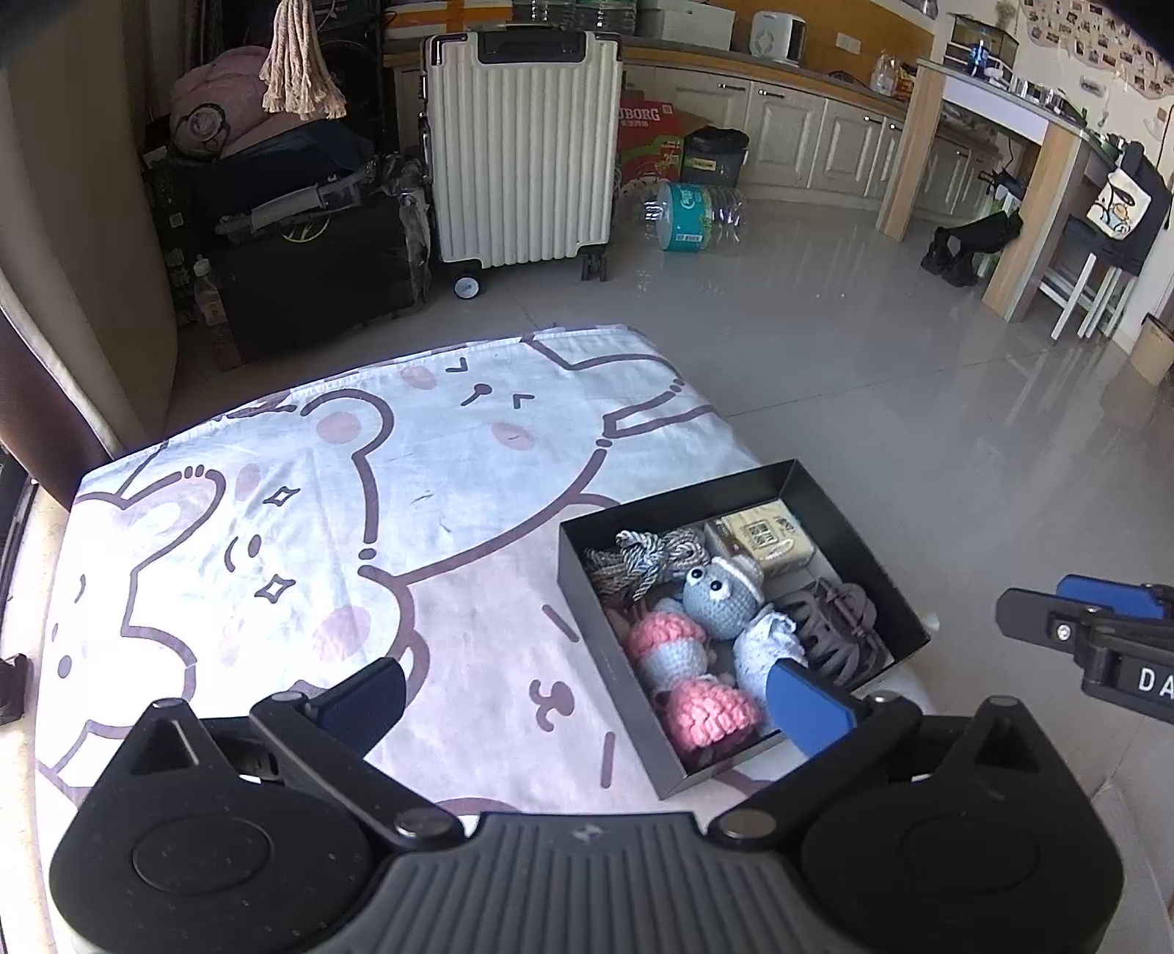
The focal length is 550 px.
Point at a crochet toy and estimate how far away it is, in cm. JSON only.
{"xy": [666, 643], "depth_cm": 31.4}
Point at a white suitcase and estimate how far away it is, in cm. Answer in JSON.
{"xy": [519, 104], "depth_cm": 72.3}
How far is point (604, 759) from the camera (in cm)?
31.9
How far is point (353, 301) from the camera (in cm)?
84.1
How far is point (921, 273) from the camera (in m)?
1.359
